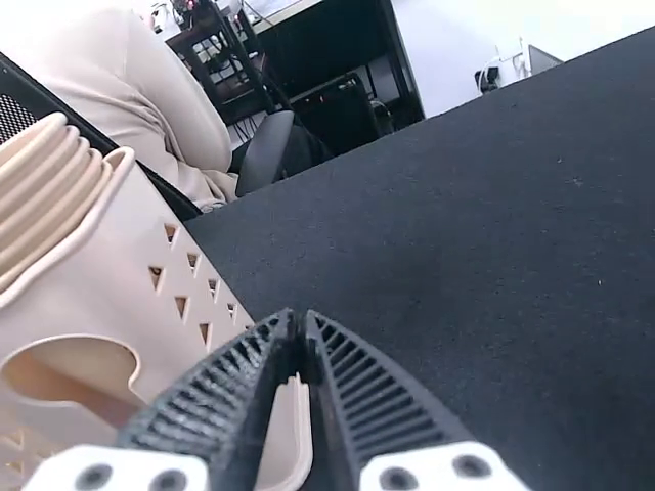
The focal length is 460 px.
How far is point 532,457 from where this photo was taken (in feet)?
0.623

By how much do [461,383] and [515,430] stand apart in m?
0.033

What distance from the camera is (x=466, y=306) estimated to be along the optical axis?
255 millimetres

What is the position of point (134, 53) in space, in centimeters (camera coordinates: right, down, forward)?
(-24.0, -23.9, 59.8)

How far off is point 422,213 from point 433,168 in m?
0.045

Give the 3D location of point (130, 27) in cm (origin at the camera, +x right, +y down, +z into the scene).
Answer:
(-24.7, -27.4, 60.0)

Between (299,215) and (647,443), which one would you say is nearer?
(647,443)

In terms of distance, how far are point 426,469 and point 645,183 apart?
25.0cm

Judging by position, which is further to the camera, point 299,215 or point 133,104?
point 133,104

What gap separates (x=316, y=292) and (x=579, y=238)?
16.0cm

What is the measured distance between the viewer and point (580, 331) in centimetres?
21.7

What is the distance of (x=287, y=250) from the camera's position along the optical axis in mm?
358

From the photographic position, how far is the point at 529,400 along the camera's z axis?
205 mm

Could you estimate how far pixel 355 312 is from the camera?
28.7 centimetres

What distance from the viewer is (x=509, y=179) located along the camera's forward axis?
0.301m

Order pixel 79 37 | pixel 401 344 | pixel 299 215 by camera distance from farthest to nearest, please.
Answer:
1. pixel 79 37
2. pixel 299 215
3. pixel 401 344

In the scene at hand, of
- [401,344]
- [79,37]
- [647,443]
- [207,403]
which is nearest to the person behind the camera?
[207,403]

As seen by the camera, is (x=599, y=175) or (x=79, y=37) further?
(x=79, y=37)

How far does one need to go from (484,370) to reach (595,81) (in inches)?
9.03

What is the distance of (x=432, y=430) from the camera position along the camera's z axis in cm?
8.6

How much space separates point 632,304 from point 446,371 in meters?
0.091

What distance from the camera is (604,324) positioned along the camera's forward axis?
0.704ft

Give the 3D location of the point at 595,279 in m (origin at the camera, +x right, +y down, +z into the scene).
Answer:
(0.136, 0.020, 0.232)
